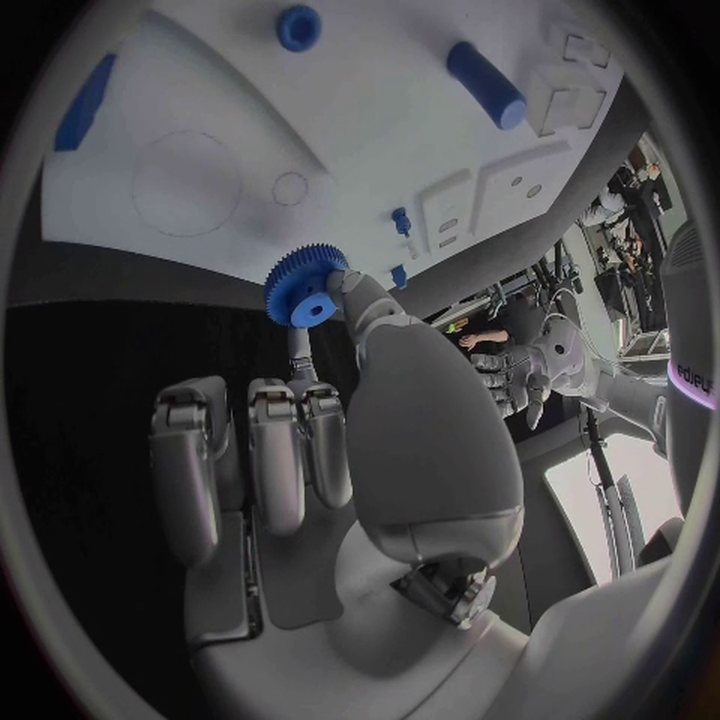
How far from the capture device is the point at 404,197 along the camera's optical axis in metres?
0.147

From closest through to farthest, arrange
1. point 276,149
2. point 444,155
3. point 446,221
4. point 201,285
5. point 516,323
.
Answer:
point 276,149 < point 444,155 < point 201,285 < point 446,221 < point 516,323

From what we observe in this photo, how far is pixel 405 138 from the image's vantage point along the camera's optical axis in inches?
3.72

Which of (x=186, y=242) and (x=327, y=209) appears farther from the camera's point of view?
(x=327, y=209)

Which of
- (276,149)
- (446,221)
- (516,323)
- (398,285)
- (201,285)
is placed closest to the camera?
(276,149)

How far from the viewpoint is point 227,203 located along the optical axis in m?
0.094

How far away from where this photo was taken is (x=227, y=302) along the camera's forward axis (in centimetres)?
18.7

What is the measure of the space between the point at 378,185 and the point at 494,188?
12.3 cm

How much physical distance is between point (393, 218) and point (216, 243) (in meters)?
0.147

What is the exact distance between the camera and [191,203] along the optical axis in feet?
0.262

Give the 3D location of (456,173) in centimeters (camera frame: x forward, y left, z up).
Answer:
(13.0, -8.6, 12.6)

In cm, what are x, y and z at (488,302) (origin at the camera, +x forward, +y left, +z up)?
(145.1, -111.8, 38.6)

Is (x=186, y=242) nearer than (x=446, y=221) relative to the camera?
Yes

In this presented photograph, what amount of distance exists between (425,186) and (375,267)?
0.379ft

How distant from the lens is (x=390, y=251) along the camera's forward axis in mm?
224

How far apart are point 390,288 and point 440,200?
18.8cm

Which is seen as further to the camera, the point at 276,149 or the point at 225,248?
the point at 225,248

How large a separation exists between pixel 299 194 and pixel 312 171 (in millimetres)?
16

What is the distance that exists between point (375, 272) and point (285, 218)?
0.508 feet

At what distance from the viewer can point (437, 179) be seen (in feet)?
0.439

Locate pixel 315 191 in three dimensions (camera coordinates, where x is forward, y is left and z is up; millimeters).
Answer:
(116, 26, 91)

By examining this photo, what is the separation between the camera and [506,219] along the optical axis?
0.684 ft

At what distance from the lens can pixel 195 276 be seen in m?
0.132
